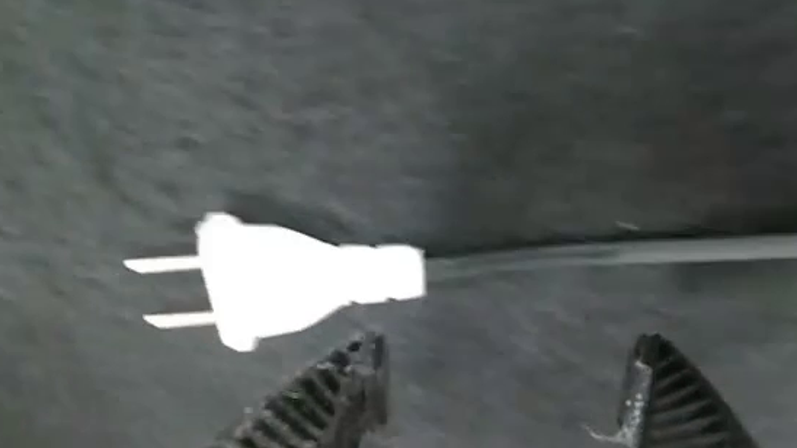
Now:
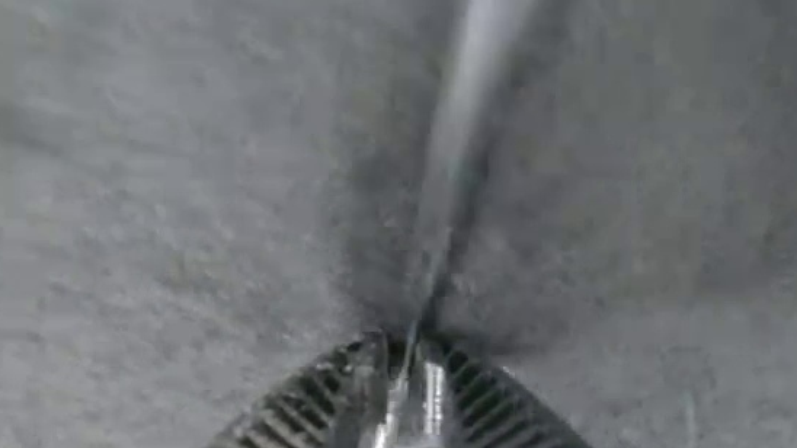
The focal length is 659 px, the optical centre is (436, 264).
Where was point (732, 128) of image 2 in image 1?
out of view
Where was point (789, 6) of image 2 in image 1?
out of view
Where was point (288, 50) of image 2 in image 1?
out of view
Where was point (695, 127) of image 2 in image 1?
out of view
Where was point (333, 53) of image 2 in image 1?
out of view
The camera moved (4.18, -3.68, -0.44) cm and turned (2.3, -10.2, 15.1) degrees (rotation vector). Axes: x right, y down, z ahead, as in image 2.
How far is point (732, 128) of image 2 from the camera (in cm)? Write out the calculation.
Match in image 1: out of view, so can't triangulate
Depth by eye ≈ 9.4 cm
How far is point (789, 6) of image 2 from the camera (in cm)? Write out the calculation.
Match in image 1: out of view, so can't triangulate
Depth by eye ≈ 8.4 cm
